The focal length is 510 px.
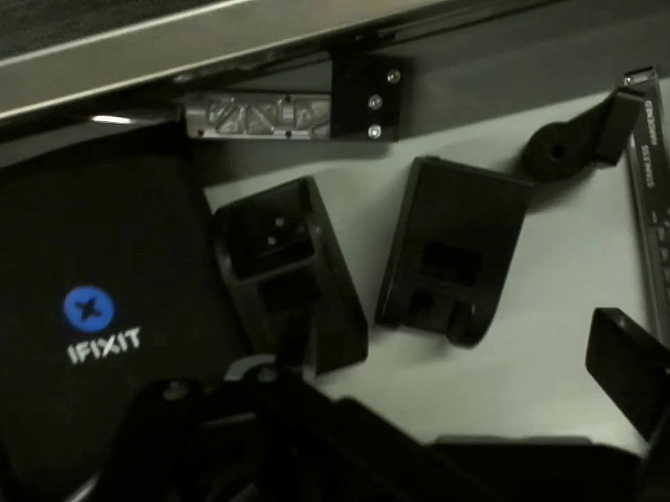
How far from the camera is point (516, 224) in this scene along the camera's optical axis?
0.20 meters

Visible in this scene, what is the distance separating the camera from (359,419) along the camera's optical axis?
0.09 m

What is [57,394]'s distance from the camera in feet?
0.79

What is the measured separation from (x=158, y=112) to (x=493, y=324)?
7.43 inches

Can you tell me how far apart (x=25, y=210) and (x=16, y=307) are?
0.145 feet

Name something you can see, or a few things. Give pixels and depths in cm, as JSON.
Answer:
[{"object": "black iFixit case", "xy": [49, 278], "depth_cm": 23.1}, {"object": "steel ruler", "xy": [663, 231], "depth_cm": 23.0}]

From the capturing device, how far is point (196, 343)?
0.24 meters

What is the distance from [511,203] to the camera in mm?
195

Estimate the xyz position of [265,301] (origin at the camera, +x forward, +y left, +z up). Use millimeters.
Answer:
(217, 29, -21)

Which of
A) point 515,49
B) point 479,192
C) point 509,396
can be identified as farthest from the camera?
point 509,396

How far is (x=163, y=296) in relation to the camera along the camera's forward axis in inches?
9.13

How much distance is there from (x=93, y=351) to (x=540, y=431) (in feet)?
0.73

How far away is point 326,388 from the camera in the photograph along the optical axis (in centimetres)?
26.8

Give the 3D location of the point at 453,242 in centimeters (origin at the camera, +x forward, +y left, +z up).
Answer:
(20.0, -4.7, 0.3)

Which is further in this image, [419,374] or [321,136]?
[419,374]

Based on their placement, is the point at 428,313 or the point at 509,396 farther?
the point at 509,396

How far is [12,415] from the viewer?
0.805 feet

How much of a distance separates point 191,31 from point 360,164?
0.11 m
